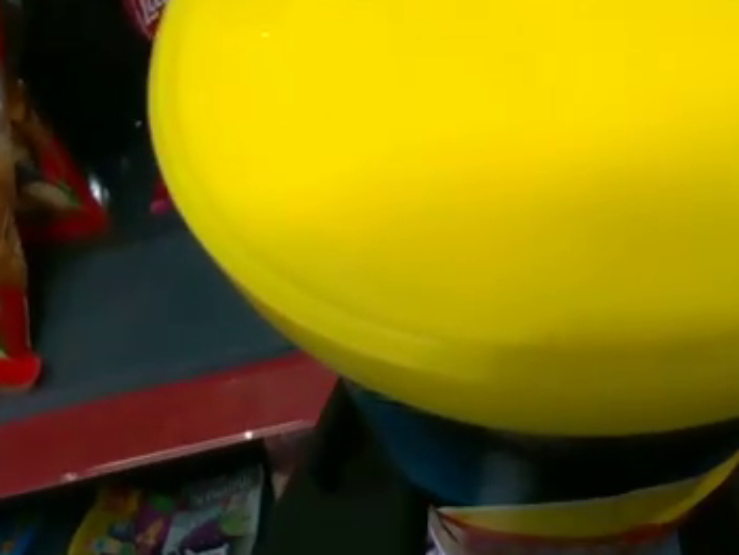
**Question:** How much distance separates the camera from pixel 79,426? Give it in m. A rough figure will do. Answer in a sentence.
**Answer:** The distance between the lens and pixel 79,426 is 0.37 m.

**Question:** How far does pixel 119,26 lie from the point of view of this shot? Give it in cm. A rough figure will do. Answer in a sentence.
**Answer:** From the lens, pixel 119,26 is about 53 cm away.

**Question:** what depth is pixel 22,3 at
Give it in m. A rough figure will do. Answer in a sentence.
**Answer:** Measured from the camera, pixel 22,3 is 0.52 m away.

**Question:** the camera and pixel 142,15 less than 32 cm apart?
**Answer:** nope

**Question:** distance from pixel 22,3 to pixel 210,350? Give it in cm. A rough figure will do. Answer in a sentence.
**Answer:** A string stretched from pixel 22,3 to pixel 210,350 would measure 31 cm.

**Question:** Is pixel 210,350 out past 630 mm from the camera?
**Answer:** nope

